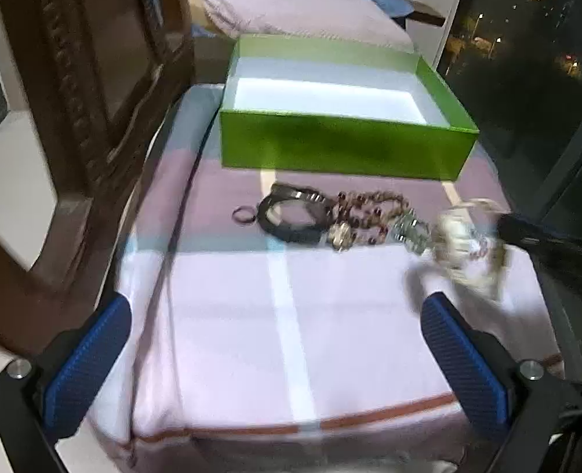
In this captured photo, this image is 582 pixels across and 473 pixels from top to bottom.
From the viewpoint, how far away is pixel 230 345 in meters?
0.249

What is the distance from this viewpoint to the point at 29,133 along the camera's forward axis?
94.0 cm

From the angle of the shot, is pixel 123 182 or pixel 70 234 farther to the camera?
pixel 123 182

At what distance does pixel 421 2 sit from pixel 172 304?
130.2 cm

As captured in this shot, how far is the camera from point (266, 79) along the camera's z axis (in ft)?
1.567

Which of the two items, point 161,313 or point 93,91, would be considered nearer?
point 93,91

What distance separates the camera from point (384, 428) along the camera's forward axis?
22.7 cm

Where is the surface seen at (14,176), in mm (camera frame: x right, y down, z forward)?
(-828, -153, 819)

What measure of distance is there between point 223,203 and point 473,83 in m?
1.170

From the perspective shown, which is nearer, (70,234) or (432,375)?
(70,234)

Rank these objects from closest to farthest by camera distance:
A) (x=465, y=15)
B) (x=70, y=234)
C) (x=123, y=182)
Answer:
1. (x=70, y=234)
2. (x=123, y=182)
3. (x=465, y=15)

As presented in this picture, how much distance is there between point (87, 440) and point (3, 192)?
737 mm

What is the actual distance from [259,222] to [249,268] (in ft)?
0.154

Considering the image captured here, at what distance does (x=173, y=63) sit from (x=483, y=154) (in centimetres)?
41.7

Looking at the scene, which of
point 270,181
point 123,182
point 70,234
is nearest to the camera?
point 70,234

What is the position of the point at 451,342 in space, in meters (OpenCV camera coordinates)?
(0.046, 0.032, 0.093)

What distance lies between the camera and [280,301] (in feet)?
0.908

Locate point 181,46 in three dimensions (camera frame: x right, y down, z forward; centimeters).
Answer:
(-12.5, -21.4, 34.9)

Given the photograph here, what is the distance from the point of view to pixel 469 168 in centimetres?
40.8

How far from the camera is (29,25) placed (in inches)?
4.64

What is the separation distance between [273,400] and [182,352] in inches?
2.86

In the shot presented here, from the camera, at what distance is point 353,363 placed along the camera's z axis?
9.88 inches

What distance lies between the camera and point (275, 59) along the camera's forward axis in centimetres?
46.4
